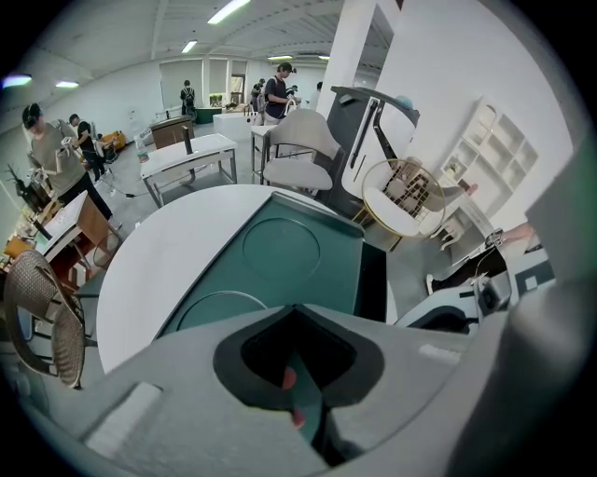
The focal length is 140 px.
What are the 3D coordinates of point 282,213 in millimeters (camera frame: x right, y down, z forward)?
(-16, -27, 176)

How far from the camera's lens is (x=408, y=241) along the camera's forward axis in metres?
1.317

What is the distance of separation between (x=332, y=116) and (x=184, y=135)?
3.619 feet

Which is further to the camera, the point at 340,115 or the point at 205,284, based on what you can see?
the point at 340,115

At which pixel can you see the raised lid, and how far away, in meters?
[279, 257], 0.139 meters

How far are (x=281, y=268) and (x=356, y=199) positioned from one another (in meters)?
1.237

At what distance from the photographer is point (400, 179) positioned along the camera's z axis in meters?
1.314

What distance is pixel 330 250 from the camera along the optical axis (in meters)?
0.156

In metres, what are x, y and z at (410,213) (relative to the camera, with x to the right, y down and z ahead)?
(0.840, -0.156, 0.842)

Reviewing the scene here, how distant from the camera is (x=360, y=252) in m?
0.161

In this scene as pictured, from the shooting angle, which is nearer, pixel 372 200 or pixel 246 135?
pixel 372 200

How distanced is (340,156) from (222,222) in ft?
2.793

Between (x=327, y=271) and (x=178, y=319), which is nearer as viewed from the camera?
(x=178, y=319)

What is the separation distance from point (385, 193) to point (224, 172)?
1493mm

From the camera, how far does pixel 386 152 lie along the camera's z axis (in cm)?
84.0

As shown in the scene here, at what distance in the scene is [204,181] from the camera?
3.748ft

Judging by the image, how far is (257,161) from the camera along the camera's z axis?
6.708 feet

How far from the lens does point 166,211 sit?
22.8 centimetres
